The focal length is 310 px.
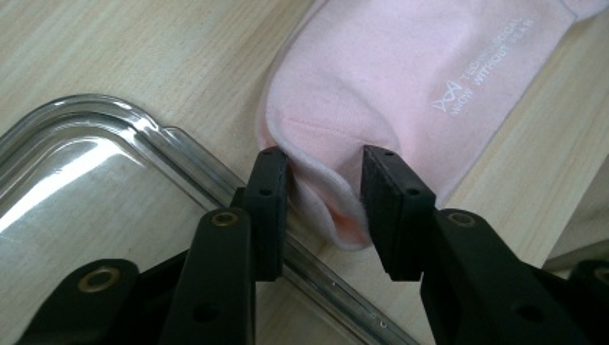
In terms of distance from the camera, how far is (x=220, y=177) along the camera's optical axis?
0.371ft

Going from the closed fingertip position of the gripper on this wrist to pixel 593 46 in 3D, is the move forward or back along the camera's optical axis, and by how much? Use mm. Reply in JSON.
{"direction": "forward", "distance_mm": 27}

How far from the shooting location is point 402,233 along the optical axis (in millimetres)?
73

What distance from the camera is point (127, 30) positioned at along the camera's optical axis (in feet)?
0.375

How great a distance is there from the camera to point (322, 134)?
102 millimetres

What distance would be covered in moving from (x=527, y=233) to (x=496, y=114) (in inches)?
2.06

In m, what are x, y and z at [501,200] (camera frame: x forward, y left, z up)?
(0.126, -0.081, -0.011)

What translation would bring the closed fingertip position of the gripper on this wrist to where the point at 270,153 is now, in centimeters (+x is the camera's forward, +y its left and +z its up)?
(-1.7, 2.0, 0.8)

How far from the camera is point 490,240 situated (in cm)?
6.3

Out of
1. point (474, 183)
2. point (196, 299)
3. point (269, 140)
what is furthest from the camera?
point (474, 183)

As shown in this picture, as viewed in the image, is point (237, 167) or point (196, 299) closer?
point (196, 299)

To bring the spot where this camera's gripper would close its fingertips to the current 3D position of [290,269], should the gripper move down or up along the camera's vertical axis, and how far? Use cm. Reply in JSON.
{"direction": "down", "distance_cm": 3.3}

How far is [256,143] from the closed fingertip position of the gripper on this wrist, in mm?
31

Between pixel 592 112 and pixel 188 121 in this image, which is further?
pixel 592 112

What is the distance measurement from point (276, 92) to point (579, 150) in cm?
13.2

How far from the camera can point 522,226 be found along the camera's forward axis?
0.415 ft

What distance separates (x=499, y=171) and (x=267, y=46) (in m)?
0.106

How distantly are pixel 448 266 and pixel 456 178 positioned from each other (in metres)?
0.057

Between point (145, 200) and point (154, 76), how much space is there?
0.149ft

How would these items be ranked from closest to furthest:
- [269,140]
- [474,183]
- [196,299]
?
[196,299] → [269,140] → [474,183]

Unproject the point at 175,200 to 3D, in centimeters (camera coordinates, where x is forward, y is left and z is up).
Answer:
(11.1, 4.6, -1.0)

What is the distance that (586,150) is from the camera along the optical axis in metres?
0.133

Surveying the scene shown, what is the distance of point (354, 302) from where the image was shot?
0.374 ft

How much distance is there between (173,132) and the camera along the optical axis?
0.113 m

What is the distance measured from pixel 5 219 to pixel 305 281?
10.4cm

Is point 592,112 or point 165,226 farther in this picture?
point 592,112

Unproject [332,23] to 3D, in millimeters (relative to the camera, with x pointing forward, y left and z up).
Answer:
(104, -9, 50)
